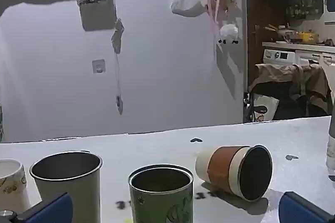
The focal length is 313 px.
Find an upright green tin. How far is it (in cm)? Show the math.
Location: (161, 209)
Opposite edges: (131, 212), (193, 207)
Size in pixels = √((193 − 131)² + (212 − 207)²) = 62 px
Physical size ≈ 6.8 cm
Depth = focal length × physical size / size in pixels = 313 × 6.8 / 62 = 34.3 cm
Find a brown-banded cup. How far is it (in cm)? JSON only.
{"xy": [234, 172], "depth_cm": 41.2}
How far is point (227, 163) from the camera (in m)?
0.430
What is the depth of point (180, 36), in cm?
131.5
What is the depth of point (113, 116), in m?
1.351
